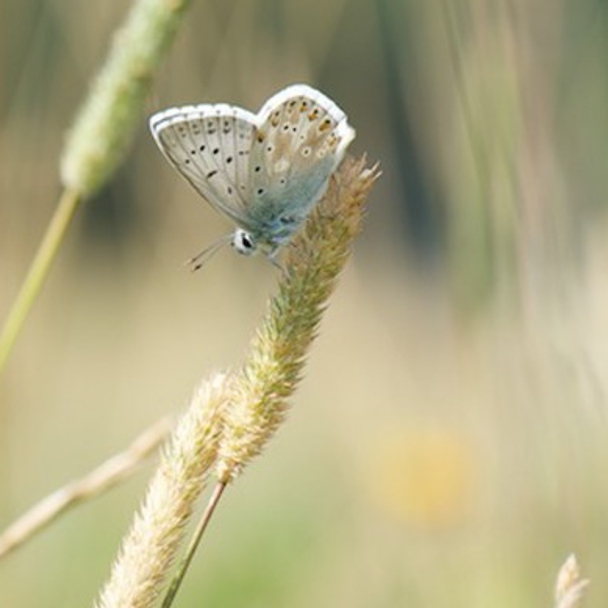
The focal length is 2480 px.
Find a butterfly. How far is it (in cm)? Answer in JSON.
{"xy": [257, 161], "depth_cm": 27.8}
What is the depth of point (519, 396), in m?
0.323
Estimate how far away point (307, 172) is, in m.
0.268
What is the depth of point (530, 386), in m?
0.316
